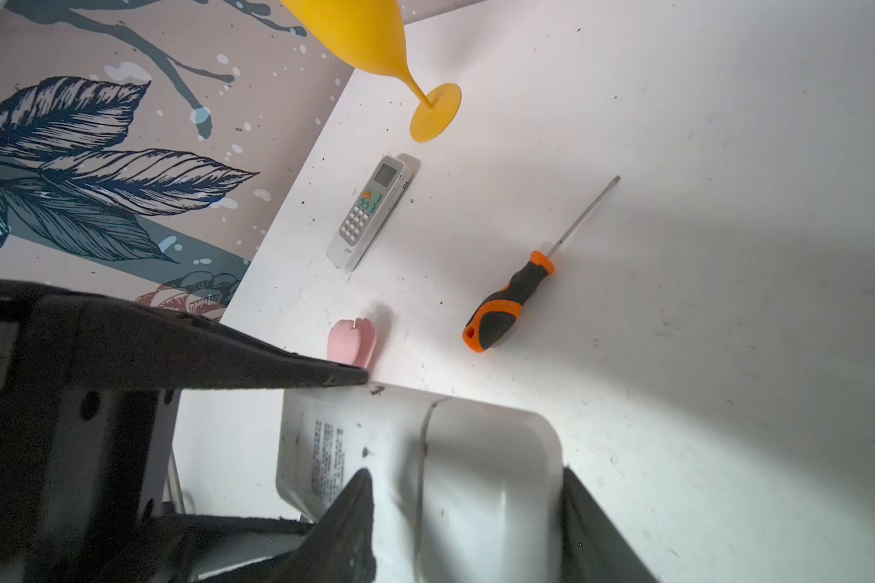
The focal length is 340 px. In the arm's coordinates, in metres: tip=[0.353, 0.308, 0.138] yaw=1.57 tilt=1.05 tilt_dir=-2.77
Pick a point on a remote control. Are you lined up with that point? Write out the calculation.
Remote control: pixel (368, 211)
Where the gripper would land if it went straight down: (460, 484)
Gap right in the image ~ -0.188 m
Gap up in the image ~ 0.251 m
Image right, in the arm's axes = (cos(yaw), sin(yaw)) = (cos(1.57), sin(1.57)) = (0.001, 1.000)
Image up, in the arm's axes = (-sin(yaw), cos(yaw)) = (-1.000, 0.001)
Move = gap right * image right + gap up * image up = -0.188 * (0.001, 1.000) + 0.251 * (-1.000, 0.001) = (-0.251, -0.188) m
New position = tip + move = (0.353, 0.308) + (-0.251, -0.188) = (0.102, 0.120) m
Length of the move = sqrt((-0.251)**2 + (-0.188)**2) = 0.314 m
Lined up (within 0.02 m)? 0.314 >= 0.02, so no
